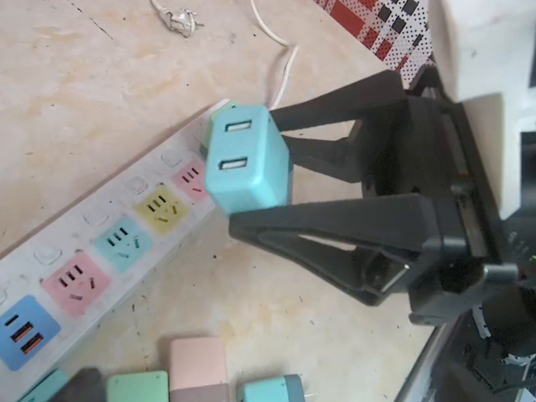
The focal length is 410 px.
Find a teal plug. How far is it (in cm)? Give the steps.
Position in the image: (246, 168)
Edge pixels: (246, 105), (249, 211)
Apparent span = sqrt((249 - 246)^2 + (211 - 105)^2) = 106 px
Real span: about 4.3 cm
Distance from the camera = focal length * real span / apparent span = 410 * 4.3 / 106 = 16.6 cm
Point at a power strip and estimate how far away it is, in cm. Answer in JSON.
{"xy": [53, 252], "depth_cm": 29.7}
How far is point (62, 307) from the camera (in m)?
0.279
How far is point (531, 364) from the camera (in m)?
0.366
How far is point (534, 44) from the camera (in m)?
0.102
